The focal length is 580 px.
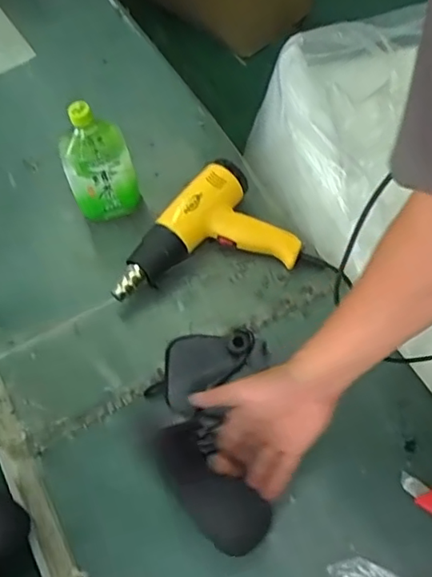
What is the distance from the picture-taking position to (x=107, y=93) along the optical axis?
1184 mm

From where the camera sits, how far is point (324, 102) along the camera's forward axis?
1.004 m

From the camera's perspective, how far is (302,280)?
0.863 m

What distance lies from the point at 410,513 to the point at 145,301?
1.523 feet

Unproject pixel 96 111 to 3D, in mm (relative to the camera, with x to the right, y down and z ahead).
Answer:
(-255, -375, 1231)

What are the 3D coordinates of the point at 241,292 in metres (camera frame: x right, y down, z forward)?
(0.038, 0.007, 0.881)

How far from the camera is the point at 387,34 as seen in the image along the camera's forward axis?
3.921 feet

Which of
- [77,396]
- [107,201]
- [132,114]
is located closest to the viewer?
[77,396]

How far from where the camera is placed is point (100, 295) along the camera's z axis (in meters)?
0.977

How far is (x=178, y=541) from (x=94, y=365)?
0.884ft

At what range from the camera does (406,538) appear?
0.688 m

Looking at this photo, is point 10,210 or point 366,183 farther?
point 10,210

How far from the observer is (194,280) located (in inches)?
35.12

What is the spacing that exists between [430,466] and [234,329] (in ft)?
1.028

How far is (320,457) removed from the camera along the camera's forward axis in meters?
0.744

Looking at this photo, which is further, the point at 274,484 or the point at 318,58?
the point at 318,58

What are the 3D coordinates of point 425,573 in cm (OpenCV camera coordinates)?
(24.2, 32.8, 66.6)

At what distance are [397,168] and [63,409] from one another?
1.868ft

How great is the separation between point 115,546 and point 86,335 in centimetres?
29.5

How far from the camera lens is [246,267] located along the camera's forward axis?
890 millimetres

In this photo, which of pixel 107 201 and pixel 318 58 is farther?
pixel 318 58

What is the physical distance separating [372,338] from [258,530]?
25.4cm

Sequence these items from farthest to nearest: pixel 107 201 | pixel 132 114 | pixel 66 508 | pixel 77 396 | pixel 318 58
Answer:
1. pixel 132 114
2. pixel 318 58
3. pixel 107 201
4. pixel 77 396
5. pixel 66 508
